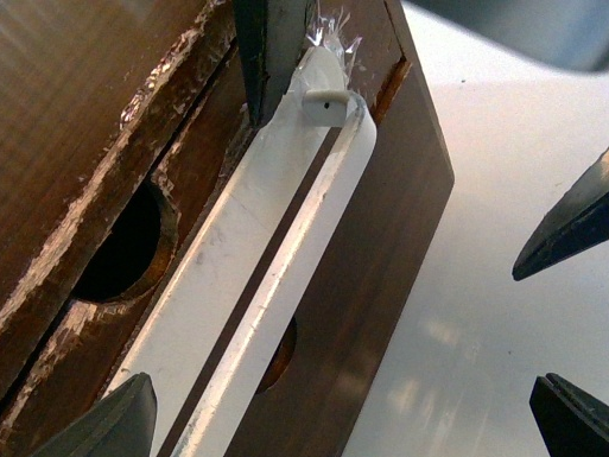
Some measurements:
Gust hitting the wooden box @ <23, 144> on its centre-facing side: would it move left or right in the photo?
=> left
Were the photo reflected across its vertical midline, where would the wooden box @ <23, 144> end up, left or right?
=> right
For the part of the drawer @ <205, 172> to be kept by the crop, which half of the frame should be trimmed off, left or right?
=> right
